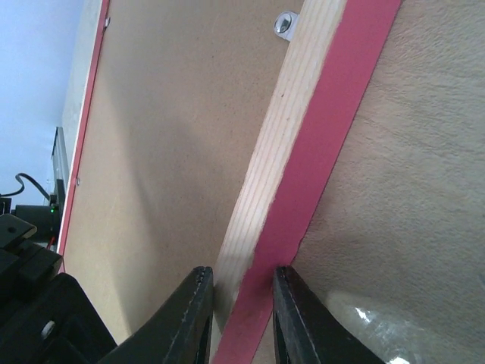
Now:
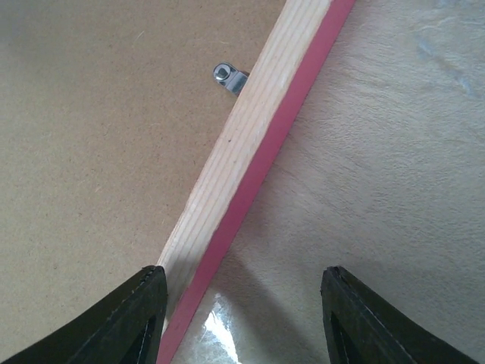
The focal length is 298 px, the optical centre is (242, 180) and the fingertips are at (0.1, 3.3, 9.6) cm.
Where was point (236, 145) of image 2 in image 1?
[289, 99]
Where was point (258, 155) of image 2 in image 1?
[313, 107]
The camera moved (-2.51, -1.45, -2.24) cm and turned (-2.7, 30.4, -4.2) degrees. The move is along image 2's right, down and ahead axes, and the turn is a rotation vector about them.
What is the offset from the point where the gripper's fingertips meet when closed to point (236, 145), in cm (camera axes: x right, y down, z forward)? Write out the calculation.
In image 1: (289, 99)
Lens distortion: small
With the camera's turn undone = (289, 99) rotated by (2.7, -30.4, 4.2) degrees = (132, 76)
Shift in x = 132 - 236 = -104 px
Pixels from centre = 132 - 242 = -110 px
Depth = (focal length × move right - pixels from centre × move ahead) / shift = (298 × (-2.51) - (-110) × (-2.24)) / (-104) = (-747.98 - 246.4) / (-104) = -994.38 / (-104) = 9.6 cm
Right of the camera = (x - centre x) × depth / focal length = (236 - 242) × 9.6 / 298 = -0.2 cm
Down from the camera = (y - centre y) × depth / focal length = (145 - 180) × 9.6 / 298 = -1.1 cm
Offset = (right, down, depth) - fingertips = (-0.2, -1.1, 9.6) - (0.1, 3.3, 9.6) = (-0.3, -4.4, 0.0) cm
If I closed now, would that point be between the fingertips? no
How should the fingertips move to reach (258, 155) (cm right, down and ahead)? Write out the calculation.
In image 1: (313, 107)
Lens distortion: small
With the camera's turn undone = (313, 107) rotated by (2.7, -30.4, 4.2) degrees = (157, 90)
Shift in x = 157 - 258 = -101 px
Pixels from centre = 157 - 242 = -85 px
Depth = (focal length × move right - pixels from centre × move ahead) / shift = (298 × (-2.51) - (-85) × (-2.24)) / (-101) = (-747.98 - 190.4) / (-101) = -938.38 / (-101) = 9.3 cm
Right of the camera = (x - centre x) × depth / focal length = (258 - 242) × 9.3 / 298 = 0.5 cm
Down from the camera = (y - centre y) × depth / focal length = (155 - 180) × 9.3 / 298 = -0.8 cm
Offset = (right, down, depth) - fingertips = (0.5, -0.8, 9.3) - (0.1, 3.3, 9.6) = (0.4, -4.1, -0.3) cm
If I closed now, would that point be between the fingertips? no
